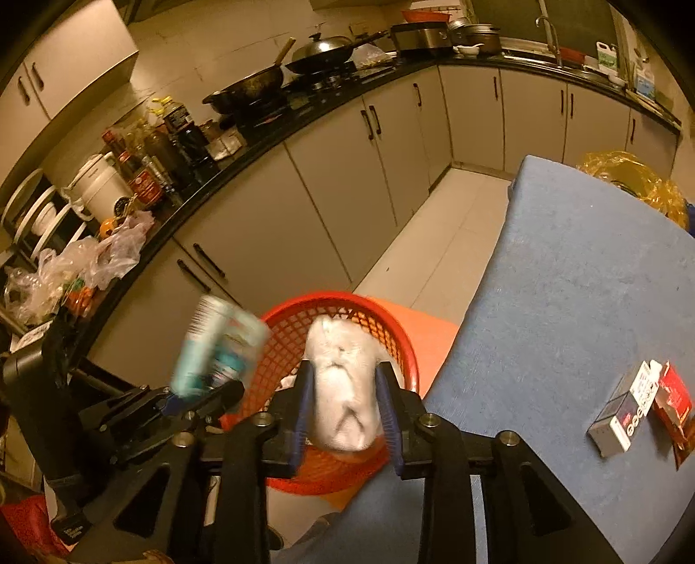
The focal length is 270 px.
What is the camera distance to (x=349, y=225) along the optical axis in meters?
1.004

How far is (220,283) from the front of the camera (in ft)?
2.221

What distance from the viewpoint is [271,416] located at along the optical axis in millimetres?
78

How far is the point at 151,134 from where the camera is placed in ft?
1.423

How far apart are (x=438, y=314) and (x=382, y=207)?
1.714 ft

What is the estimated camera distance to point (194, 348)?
0.149 m

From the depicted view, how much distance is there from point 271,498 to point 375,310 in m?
0.964

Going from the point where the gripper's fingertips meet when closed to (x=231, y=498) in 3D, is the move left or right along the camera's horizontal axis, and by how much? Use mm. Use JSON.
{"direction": "left", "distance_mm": 26}

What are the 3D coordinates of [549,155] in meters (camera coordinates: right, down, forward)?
(1.150, -0.800, 0.979)

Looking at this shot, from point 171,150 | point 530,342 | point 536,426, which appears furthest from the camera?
point 171,150

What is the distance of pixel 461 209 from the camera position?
4.284 feet

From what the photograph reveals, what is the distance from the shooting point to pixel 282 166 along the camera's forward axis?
672 mm

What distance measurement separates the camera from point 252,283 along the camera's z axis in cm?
76.3

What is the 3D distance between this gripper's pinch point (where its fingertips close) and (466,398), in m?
0.125

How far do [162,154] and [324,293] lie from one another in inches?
22.81

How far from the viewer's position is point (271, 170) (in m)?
0.654

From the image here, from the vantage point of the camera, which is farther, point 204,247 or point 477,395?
point 204,247

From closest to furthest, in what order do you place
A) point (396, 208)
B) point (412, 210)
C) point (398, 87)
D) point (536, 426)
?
point (536, 426)
point (398, 87)
point (396, 208)
point (412, 210)

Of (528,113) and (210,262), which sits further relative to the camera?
(528,113)

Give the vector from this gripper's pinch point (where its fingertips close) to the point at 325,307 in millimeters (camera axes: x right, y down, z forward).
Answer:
(-20, -27, 172)

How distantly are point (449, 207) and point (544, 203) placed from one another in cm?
118.3

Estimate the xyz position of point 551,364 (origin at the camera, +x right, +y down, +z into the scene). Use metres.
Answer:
(0.184, 0.058, 0.176)

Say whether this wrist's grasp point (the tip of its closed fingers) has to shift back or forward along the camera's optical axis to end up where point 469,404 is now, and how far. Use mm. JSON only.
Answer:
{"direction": "forward", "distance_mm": 57}

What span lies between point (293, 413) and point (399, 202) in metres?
1.275

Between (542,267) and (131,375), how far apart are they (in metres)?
0.877

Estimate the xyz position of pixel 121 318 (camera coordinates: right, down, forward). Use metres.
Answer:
(-0.530, 0.045, 0.476)

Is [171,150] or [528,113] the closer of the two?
[171,150]
